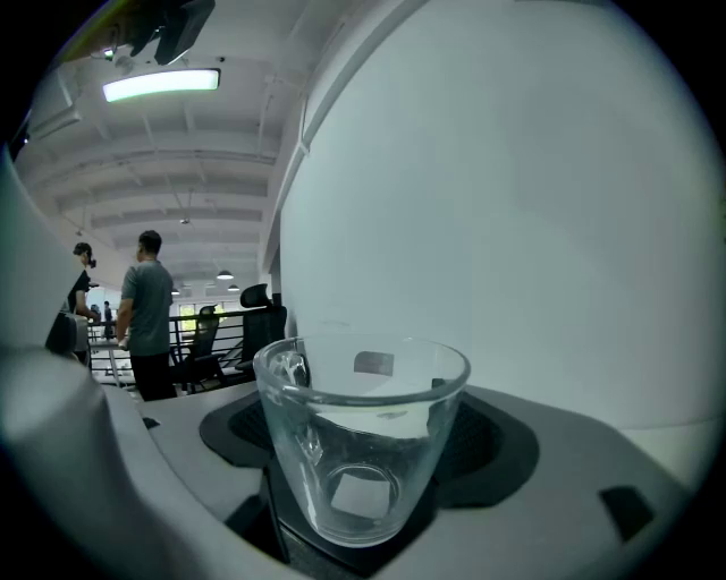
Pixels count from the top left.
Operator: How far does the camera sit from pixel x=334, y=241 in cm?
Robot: About 68.5 cm.
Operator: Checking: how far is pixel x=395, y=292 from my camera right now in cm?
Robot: 42.4 cm from the camera.
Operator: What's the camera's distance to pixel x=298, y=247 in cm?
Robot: Maybe 112.2 cm.
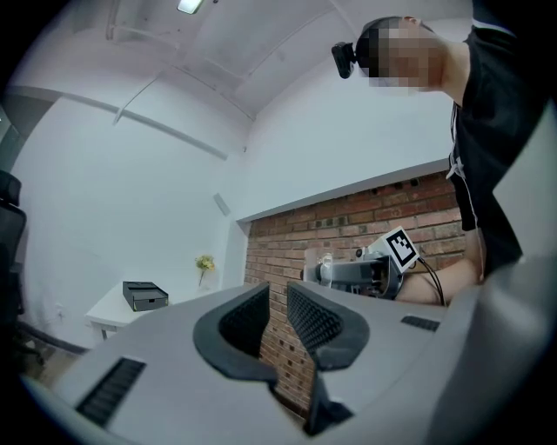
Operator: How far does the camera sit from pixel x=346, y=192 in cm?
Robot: About 58.2 cm.
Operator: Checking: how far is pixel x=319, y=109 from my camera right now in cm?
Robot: 76.3 cm from the camera.
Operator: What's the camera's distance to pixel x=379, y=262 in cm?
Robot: Maybe 16.5 cm.
